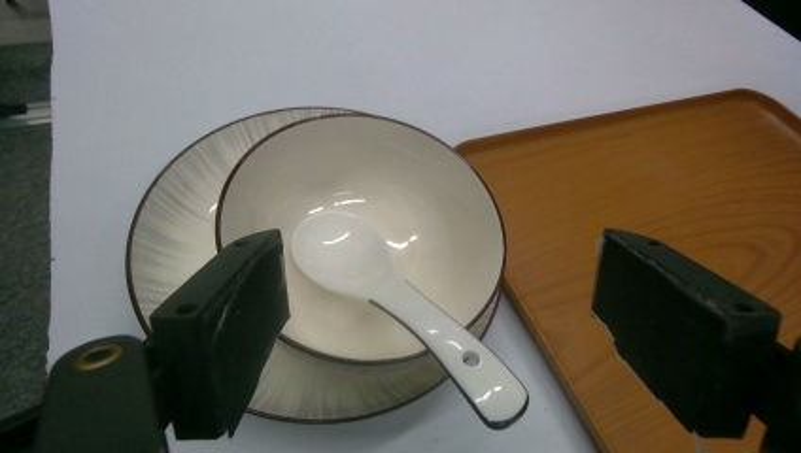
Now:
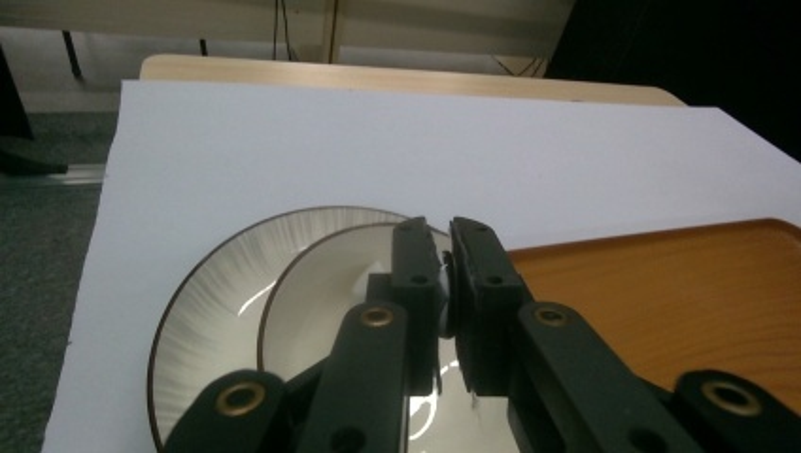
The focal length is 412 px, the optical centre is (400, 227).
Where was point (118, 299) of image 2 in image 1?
[91, 217]
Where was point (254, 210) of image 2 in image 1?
[213, 122]
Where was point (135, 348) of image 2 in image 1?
[116, 259]
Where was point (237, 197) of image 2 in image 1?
[194, 110]
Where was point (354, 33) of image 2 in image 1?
out of view
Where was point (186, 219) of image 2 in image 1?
[145, 137]
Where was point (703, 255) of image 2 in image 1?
[668, 131]
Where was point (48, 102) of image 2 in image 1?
out of view
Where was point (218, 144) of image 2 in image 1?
[166, 57]
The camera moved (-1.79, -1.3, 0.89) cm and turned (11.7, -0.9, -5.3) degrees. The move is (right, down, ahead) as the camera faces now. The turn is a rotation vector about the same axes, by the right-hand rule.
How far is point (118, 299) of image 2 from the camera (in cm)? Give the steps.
In image 1: (91, 217)
Lens distortion: small
With the camera's turn undone = (91, 217) rotated by (-11.7, 0.9, 5.3) degrees = (97, 273)
Parallax in y = 273 - 299 = -26 px
Pixels from centre = 273 - 227 = 46 px
Depth = (focal length * move down - pixels from centre * move ahead) / parallax = (412 * (-1.3) - 46 * 0.89) / (-26) = (-535.6 - 40.94) / (-26) = -576.54 / (-26) = 22.2 cm
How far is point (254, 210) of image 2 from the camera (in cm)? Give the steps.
In image 1: (213, 122)
Lens distortion: small
With the camera's turn undone = (213, 122) rotated by (-11.7, 0.9, 5.3) degrees = (233, 193)
Parallax in x = 233 - 254 = -21 px
Pixels from centre = 233 - 400 = -167 px
Depth = (focal length * move right - pixels from centre * move ahead) / parallax = (412 * (-1.79) - (-167) * 0.89) / (-21) = (-737.48 - (-148.63)) / (-21) = -588.85 / (-21) = 28.0 cm
